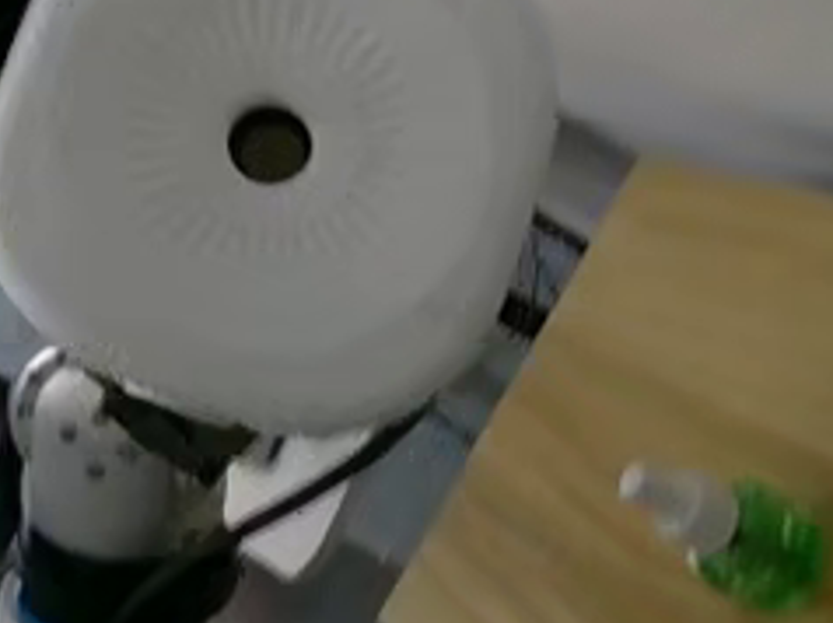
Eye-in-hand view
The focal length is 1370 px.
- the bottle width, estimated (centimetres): 4.6
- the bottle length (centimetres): 8.8
